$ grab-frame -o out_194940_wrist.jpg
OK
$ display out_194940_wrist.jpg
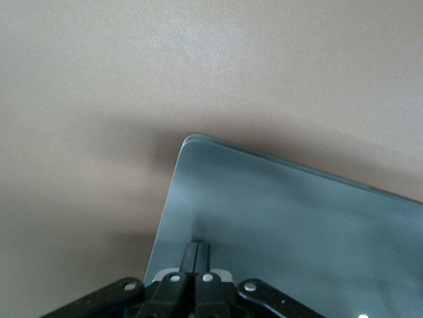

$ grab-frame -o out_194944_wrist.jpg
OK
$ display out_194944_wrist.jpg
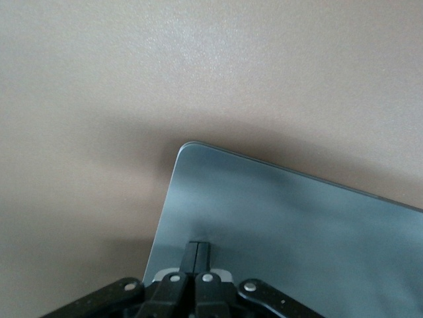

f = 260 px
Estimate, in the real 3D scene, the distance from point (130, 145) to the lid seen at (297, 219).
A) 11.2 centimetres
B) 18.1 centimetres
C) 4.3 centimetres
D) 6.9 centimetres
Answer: A
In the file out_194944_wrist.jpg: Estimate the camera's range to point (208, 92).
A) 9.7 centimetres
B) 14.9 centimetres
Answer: B
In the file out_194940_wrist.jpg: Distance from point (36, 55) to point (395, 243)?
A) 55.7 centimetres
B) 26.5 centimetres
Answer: B
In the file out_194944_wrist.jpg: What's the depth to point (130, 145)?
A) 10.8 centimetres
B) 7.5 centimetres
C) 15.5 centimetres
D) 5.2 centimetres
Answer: C
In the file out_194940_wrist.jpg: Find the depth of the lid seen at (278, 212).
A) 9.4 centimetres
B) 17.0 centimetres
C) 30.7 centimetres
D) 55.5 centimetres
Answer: B
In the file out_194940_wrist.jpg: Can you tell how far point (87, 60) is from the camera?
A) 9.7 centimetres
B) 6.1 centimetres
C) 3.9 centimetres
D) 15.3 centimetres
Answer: D
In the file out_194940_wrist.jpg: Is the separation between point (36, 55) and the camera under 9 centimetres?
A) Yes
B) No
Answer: B
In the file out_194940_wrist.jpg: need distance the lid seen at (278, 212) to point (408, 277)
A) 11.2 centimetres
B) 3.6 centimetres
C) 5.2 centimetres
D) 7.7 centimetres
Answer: A
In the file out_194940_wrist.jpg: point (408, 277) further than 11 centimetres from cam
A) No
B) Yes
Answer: B
